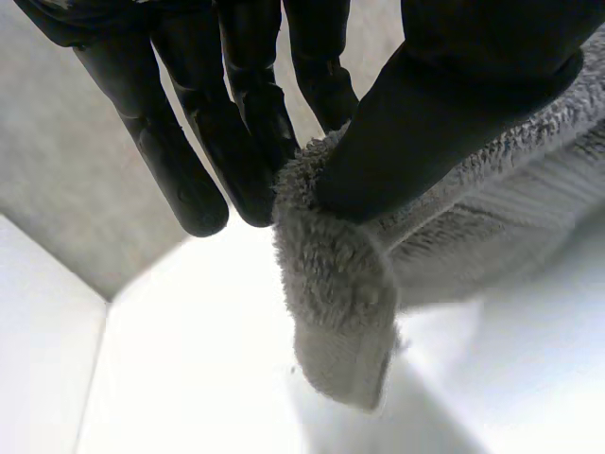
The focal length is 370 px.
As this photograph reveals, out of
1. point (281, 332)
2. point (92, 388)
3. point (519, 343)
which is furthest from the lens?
point (92, 388)

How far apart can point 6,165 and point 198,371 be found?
50.5 cm

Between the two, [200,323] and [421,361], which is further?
[200,323]

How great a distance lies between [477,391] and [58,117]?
2.338 feet

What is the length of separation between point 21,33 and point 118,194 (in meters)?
0.28

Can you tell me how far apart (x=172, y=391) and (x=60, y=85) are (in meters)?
0.52

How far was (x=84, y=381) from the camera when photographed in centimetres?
53.5

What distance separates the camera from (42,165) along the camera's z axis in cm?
63.5

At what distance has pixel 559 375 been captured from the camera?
23.4 cm

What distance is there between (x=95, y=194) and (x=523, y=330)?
0.70 m

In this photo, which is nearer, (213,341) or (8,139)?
(213,341)

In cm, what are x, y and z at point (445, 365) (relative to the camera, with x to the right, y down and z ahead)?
(10.4, 9.9, 26.9)

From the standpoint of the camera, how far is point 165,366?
47.1 centimetres

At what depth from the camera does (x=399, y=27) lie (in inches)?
30.03

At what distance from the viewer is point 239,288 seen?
509 mm

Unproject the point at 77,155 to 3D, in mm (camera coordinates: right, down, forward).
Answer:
(-399, -131, 648)

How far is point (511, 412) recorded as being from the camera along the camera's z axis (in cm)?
22.9

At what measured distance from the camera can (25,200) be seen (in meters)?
0.65

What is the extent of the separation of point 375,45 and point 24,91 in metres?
0.64

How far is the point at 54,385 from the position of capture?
0.48m

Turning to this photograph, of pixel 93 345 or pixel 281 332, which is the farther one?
pixel 93 345

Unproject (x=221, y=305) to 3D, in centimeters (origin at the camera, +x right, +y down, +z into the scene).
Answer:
(-11.1, 10.2, 50.3)

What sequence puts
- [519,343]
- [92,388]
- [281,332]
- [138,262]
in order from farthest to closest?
[138,262], [92,388], [281,332], [519,343]
